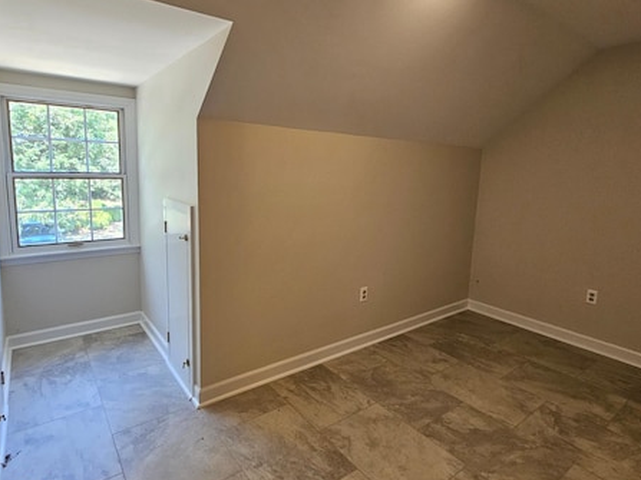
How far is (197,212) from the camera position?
7.06 feet

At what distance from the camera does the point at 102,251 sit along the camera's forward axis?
3.17 metres

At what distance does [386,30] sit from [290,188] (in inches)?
44.4

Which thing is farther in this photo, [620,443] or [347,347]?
[347,347]

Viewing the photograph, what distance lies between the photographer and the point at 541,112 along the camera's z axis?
3.46 metres

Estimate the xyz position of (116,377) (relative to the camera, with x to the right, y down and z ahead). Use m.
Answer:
(-1.47, 0.97, 2.64)

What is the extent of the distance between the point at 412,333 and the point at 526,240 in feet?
4.87

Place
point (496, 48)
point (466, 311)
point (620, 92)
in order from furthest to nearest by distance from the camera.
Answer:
point (466, 311) > point (620, 92) > point (496, 48)

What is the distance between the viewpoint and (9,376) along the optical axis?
101 inches

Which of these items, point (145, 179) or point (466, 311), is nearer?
point (145, 179)

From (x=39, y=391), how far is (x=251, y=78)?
246 cm

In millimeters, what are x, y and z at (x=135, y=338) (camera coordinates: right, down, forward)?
(-1625, 850, 3204)

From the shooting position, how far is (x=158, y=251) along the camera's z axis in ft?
9.59

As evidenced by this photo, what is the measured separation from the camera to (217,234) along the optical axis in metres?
2.26

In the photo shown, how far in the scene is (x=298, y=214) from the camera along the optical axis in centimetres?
262

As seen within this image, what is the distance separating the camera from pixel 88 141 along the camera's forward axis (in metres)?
3.01

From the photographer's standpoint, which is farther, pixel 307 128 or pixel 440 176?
pixel 440 176

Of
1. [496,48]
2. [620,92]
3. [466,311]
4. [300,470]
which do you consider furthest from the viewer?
[466,311]

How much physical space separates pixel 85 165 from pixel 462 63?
310 cm

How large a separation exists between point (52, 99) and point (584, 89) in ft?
14.6

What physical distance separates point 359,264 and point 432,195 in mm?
1100

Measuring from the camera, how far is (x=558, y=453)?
7.19 ft

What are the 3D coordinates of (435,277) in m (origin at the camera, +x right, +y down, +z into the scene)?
(1.16, 0.36, 3.84)
